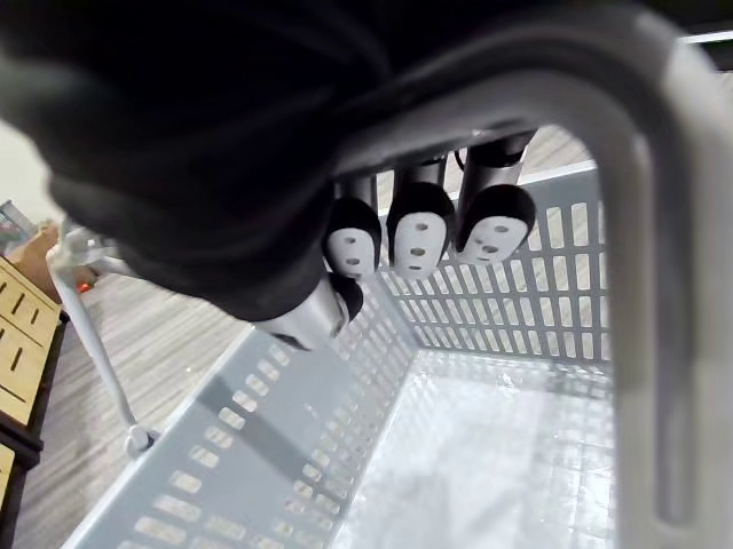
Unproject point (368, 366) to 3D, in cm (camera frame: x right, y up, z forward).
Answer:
(1.1, -7.5, 32.6)

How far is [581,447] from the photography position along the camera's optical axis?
0.845 ft

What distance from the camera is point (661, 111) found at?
40 millimetres

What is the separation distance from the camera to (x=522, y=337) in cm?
30.1

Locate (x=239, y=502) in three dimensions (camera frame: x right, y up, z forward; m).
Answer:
(-0.077, -0.142, 0.227)

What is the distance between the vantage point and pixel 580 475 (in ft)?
0.809

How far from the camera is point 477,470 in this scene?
0.917 ft

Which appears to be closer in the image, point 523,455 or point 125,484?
point 125,484

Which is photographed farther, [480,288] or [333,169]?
[480,288]

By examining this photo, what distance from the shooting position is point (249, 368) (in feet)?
0.767

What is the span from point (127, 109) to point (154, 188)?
0.011 m

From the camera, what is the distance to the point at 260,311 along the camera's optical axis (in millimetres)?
78

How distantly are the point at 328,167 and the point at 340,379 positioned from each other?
0.256 metres

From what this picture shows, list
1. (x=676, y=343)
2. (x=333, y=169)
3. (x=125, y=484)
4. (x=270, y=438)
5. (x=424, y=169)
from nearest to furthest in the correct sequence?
1. (x=676, y=343)
2. (x=333, y=169)
3. (x=424, y=169)
4. (x=125, y=484)
5. (x=270, y=438)

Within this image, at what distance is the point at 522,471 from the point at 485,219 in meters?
0.246

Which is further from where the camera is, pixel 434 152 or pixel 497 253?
pixel 497 253

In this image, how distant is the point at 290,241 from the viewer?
68 millimetres

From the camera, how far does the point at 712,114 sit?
0.122 feet

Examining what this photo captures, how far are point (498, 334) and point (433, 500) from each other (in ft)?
0.492

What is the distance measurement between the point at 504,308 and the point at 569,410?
0.095 meters

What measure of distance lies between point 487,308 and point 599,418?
0.118 metres

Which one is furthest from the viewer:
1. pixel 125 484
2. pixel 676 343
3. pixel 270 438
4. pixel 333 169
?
pixel 270 438

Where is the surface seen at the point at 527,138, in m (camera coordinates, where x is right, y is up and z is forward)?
(0.046, 0.040, 0.093)
